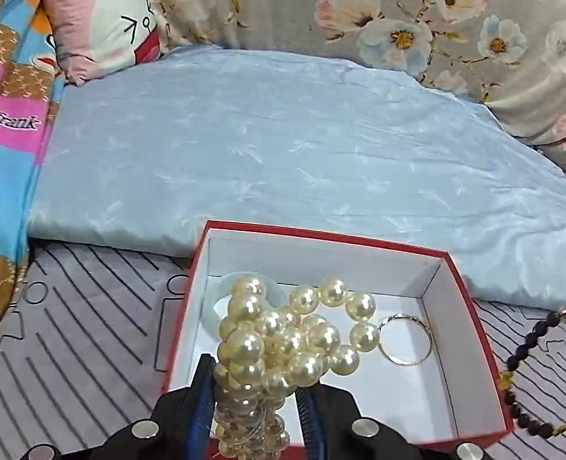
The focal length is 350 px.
Looking at the spot at (467, 346) and the spot at (197, 412), the one further back is the spot at (467, 346).
In this image, the depth of the red box at (471, 311) is roughly 26.0 cm.
The spot at (356, 11) lies at roughly 84.3 cm from the camera.
